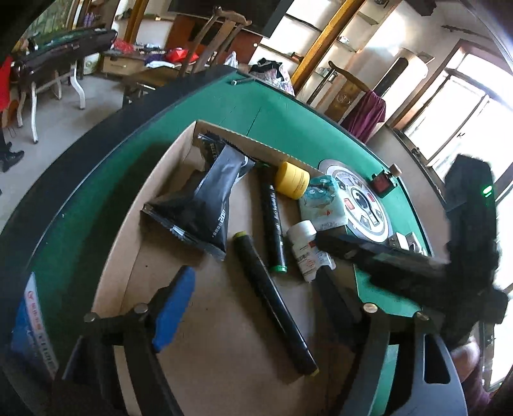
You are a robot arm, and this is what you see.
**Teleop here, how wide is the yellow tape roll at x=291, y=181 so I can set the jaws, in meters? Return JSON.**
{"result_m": 0.039}

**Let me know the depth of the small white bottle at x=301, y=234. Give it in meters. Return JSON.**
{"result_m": 0.185}

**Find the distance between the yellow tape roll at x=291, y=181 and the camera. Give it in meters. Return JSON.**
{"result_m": 0.220}

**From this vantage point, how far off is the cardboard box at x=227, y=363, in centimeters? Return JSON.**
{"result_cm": 11.6}

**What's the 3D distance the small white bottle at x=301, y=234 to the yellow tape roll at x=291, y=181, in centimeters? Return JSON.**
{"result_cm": 6.7}

